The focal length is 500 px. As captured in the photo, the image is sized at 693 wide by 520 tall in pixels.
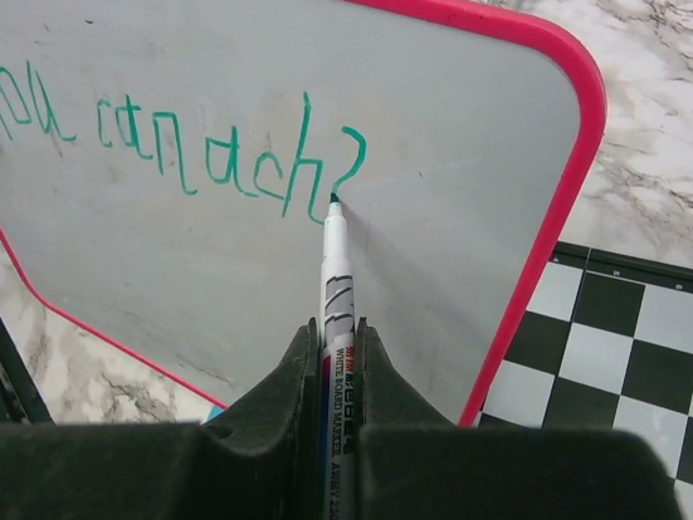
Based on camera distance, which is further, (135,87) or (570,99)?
(135,87)

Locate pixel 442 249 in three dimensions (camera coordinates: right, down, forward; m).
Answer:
(0.033, -0.004, 0.168)

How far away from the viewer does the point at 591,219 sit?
1.129ft

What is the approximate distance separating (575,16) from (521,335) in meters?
0.277

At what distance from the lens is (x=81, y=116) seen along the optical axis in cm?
22.8

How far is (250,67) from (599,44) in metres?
0.342

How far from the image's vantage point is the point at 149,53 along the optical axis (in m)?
0.183

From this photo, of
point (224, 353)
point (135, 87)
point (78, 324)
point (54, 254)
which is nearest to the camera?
point (135, 87)

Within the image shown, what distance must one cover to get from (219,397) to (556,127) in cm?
28.5

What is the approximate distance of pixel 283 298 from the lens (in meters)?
0.232

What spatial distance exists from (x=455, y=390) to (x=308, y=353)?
0.109m

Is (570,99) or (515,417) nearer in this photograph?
(570,99)

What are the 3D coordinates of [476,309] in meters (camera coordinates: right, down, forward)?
(0.047, 0.018, 0.176)

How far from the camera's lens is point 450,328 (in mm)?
188

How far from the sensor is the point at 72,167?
0.258 metres

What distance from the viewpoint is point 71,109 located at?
0.228 m

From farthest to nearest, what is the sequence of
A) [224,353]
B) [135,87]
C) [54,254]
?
[54,254] → [224,353] → [135,87]

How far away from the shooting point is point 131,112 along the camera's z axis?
20.8 cm

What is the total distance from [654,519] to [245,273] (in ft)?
0.701

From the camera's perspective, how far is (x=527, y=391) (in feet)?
0.988

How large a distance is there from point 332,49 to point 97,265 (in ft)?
0.771

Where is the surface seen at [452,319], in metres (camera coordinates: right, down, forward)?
(0.040, 0.023, 0.185)
